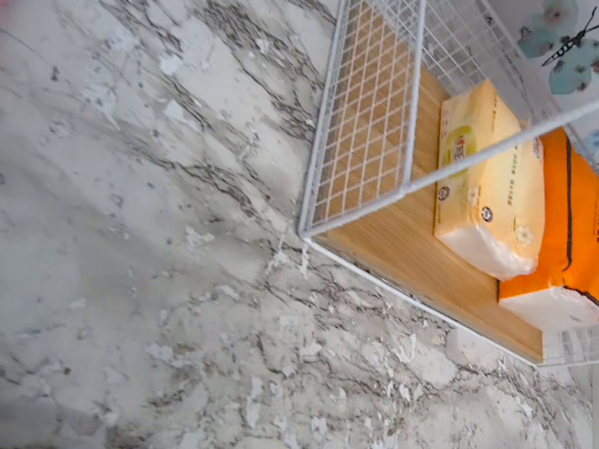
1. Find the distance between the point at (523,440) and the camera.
The camera is 15.0 inches from the point at (523,440).
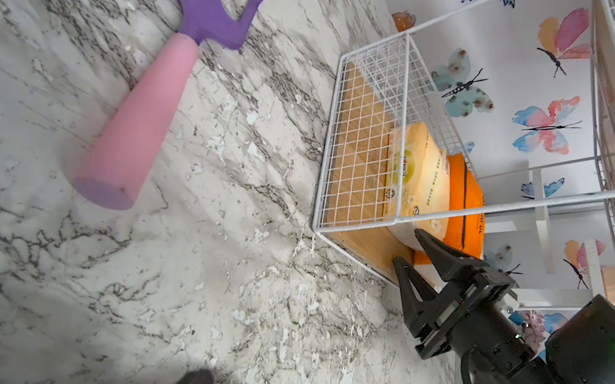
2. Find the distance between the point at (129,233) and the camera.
The camera is 7.7 inches from the point at (129,233).
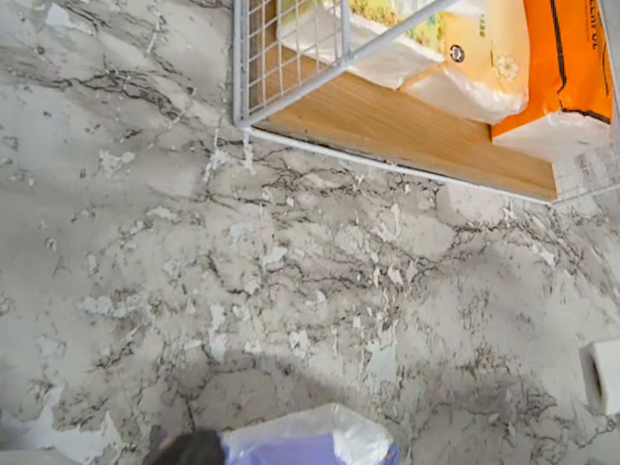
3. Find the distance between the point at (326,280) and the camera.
The camera is 13.0 inches from the point at (326,280).
